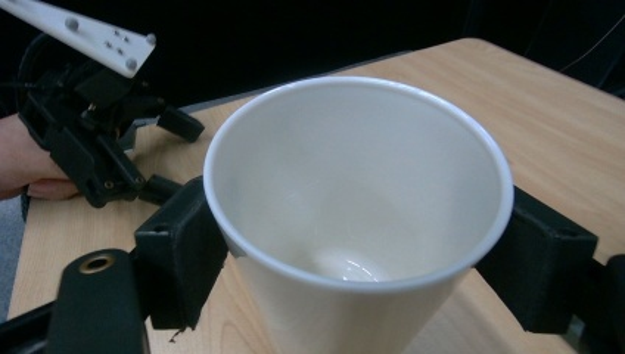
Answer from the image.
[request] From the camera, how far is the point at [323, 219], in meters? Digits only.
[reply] 0.131
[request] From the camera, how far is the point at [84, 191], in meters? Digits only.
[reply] 0.213
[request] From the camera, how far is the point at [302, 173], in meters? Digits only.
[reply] 0.113
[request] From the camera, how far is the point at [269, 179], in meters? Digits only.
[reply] 0.102
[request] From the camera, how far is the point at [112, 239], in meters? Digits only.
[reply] 0.249
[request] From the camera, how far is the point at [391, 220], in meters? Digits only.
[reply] 0.121
